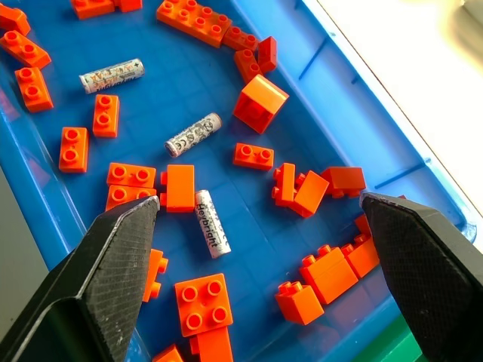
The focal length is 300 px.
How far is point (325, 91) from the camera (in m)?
0.24
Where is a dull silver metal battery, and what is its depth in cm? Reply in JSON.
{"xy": [207, 126], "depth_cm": 22.1}
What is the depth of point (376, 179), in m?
0.23
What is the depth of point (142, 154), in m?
0.21
